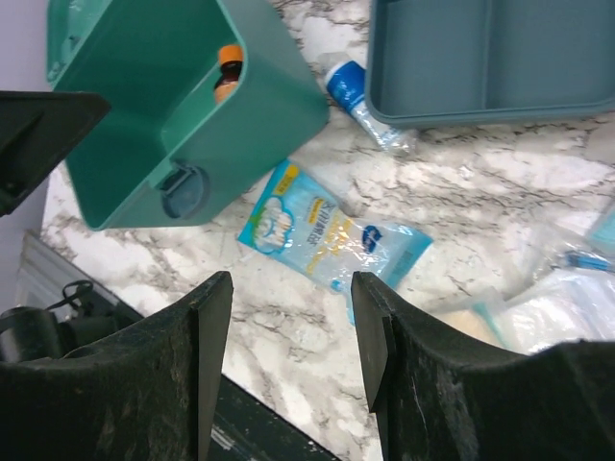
Is pixel (499, 52) set back farther from the camera than pixel (412, 164)? Answer in JSON.
Answer:
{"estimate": false}
Distance of pixel (357, 253) relative to pixel (316, 269)? I need it in cm. Answer in JSON.
Answer:
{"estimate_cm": 4.0}
What's the distance from my viewpoint to pixel (402, 366)? I need it in cm. Answer in JSON.
Answer:
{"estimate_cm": 7.9}
